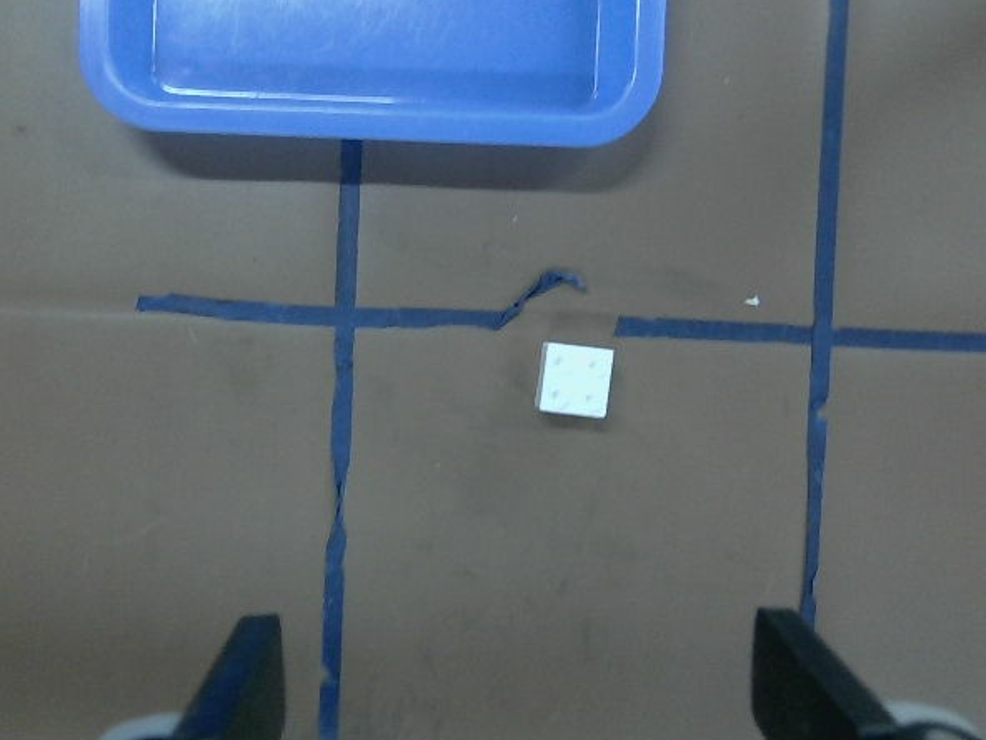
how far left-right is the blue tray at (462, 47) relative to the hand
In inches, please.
left by 0.4 inches
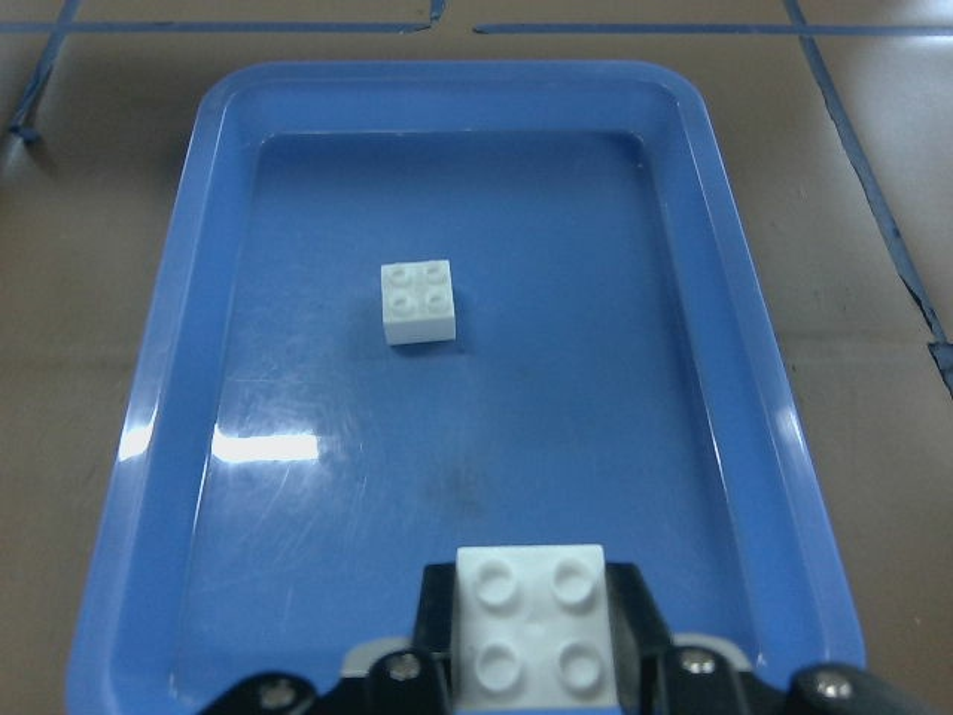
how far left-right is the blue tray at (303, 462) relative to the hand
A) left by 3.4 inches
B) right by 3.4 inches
A)
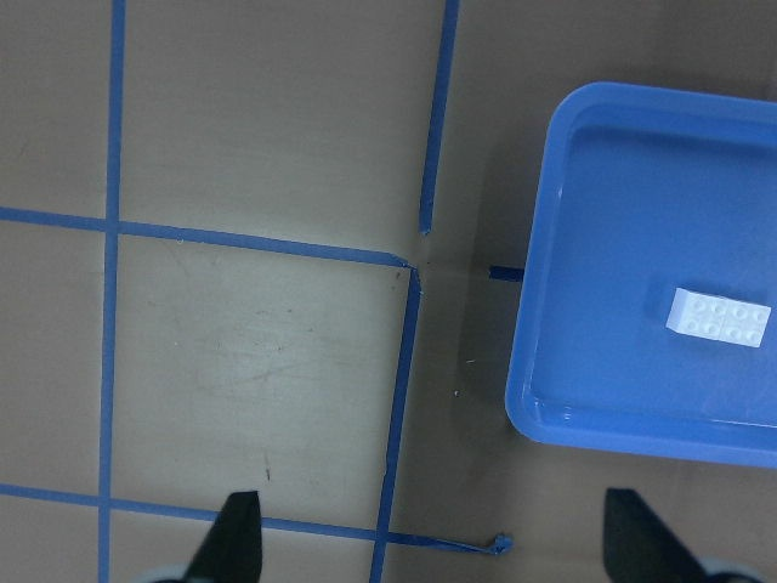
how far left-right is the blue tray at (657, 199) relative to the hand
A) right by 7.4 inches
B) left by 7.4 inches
A)
